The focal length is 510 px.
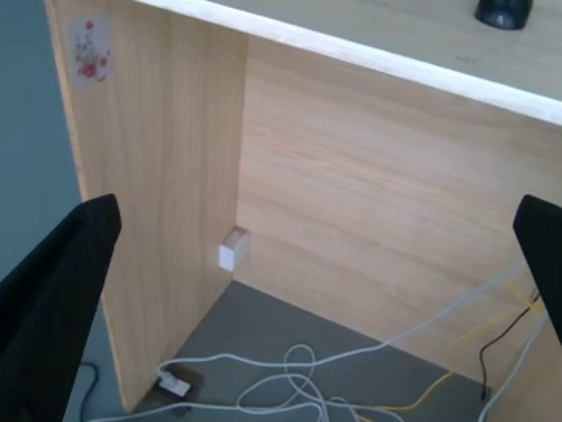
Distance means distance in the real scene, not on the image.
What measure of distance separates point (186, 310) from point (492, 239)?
0.748 metres

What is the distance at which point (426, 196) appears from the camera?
1117 millimetres

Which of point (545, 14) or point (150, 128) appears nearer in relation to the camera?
point (545, 14)

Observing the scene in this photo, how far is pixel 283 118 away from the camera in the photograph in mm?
1117

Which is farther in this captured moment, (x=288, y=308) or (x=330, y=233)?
(x=288, y=308)

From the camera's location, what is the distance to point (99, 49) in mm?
561

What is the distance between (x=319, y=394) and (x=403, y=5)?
1056 millimetres

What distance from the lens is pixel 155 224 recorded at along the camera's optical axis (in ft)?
3.018

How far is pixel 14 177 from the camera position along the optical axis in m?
1.780

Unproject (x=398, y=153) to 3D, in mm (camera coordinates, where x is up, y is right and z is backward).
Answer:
(118, 255, -1081)

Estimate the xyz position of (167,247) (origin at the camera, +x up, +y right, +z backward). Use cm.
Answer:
(-7.5, -22.0, -101.5)

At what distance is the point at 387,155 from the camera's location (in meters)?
1.091

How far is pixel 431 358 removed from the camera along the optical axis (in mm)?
1384

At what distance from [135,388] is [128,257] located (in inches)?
18.41

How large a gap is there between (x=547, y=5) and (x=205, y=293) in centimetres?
101.7

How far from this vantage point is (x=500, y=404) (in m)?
1.201

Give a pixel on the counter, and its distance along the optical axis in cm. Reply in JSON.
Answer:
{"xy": [441, 49], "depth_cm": 37.6}
